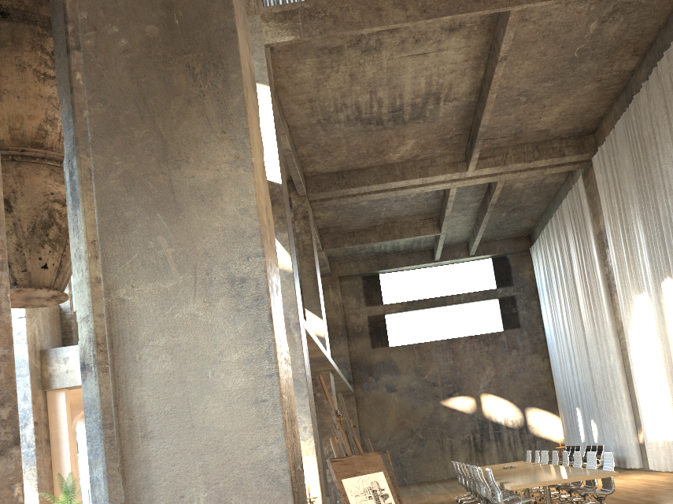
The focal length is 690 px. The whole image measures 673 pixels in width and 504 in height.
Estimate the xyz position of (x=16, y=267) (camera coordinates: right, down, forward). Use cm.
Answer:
(-328, 17, 727)

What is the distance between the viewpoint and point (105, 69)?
16.6ft

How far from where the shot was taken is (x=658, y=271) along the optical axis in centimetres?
1573

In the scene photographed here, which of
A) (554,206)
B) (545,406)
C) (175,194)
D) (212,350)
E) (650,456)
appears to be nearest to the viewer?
(212,350)

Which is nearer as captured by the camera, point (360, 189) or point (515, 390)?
point (360, 189)

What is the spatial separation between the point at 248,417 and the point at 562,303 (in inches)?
845

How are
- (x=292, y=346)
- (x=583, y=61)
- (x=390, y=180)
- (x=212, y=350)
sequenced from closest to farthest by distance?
(x=212, y=350) → (x=292, y=346) → (x=583, y=61) → (x=390, y=180)

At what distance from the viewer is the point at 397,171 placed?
19.9m

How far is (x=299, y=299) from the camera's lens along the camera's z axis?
11962 millimetres

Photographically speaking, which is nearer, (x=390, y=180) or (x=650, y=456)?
(x=650, y=456)

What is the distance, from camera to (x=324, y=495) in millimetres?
11075

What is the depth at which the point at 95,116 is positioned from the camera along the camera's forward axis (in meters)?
4.97

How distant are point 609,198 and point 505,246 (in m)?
10.1

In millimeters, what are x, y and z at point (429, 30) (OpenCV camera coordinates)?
(1801, -4212, 14094)

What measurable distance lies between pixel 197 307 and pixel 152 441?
0.90 metres

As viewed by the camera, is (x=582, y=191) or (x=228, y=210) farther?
(x=582, y=191)

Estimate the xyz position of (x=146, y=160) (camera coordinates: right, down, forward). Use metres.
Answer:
(-1.28, -0.60, 4.85)

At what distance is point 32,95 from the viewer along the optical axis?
23.5ft

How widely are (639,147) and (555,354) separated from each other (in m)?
11.3

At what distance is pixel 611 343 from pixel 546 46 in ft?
28.2

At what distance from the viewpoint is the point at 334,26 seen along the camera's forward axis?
12856 mm

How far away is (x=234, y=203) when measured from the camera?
4.72 metres

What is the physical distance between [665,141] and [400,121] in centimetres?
606
